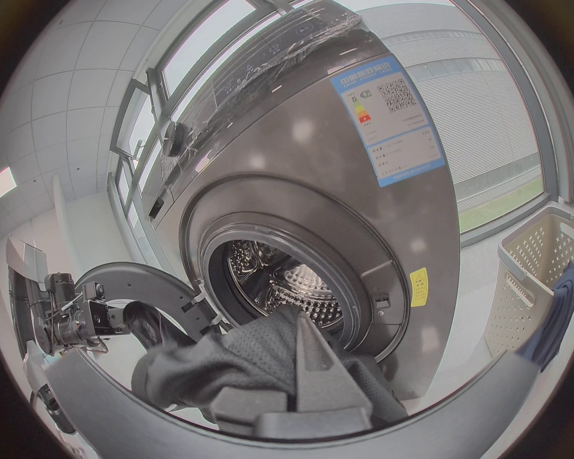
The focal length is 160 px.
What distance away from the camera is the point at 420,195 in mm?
110

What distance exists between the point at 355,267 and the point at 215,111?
0.252 meters

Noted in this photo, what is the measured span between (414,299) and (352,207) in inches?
5.32

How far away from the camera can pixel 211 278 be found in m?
0.313

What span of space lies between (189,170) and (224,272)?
25.4 cm

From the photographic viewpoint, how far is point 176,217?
0.274 metres

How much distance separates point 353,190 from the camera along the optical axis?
13.5 cm

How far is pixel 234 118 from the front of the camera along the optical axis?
150mm

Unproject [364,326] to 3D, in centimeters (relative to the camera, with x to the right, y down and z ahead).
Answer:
(11.3, 14.2, 18.9)

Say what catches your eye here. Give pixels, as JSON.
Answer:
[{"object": "blue cloth", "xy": [556, 322]}]

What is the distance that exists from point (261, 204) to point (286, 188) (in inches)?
1.69

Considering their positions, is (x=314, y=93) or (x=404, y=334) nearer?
(x=314, y=93)

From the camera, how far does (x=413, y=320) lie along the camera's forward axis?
14.8 cm

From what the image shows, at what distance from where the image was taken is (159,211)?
11.92 inches

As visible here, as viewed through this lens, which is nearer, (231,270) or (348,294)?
(348,294)

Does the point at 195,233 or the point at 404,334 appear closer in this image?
the point at 404,334

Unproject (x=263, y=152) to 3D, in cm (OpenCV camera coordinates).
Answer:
(-2.5, -8.2, 15.6)

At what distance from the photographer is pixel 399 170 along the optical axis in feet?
0.365
